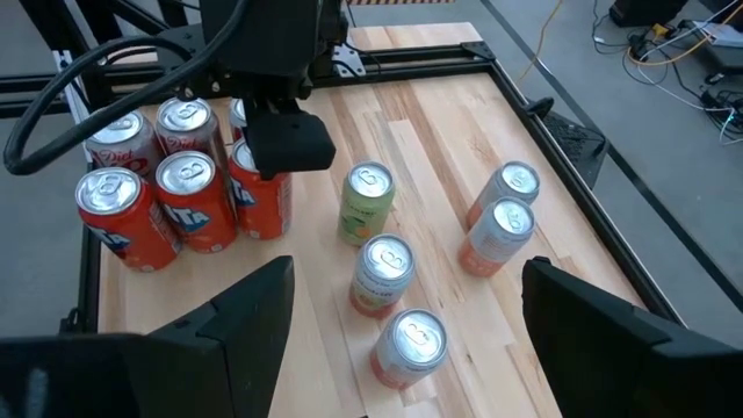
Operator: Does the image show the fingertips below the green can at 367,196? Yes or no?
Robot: Yes.
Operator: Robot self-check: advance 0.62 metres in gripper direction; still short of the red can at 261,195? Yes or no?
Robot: No
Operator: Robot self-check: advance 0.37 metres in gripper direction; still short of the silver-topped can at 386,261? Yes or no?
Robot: No
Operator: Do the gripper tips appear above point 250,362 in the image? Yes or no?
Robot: Yes.
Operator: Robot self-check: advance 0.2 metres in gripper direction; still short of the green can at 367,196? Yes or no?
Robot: Yes
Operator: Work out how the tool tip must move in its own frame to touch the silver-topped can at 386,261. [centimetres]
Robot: Move 0.2 centimetres to the left, 13.9 centimetres down and 26.5 centimetres forward.
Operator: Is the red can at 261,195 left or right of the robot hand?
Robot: From what I can see, left.
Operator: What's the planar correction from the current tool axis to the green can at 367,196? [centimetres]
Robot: Aligning the claw with the green can at 367,196 in the end effector's frame takes 2.3 centimetres to the left and 8.7 centimetres down.
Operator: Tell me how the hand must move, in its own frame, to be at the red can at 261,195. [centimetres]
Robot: In the end effector's own frame, reaching the red can at 261,195 takes a move of 13.5 centimetres to the left, 7.0 centimetres down and 28.3 centimetres forward.
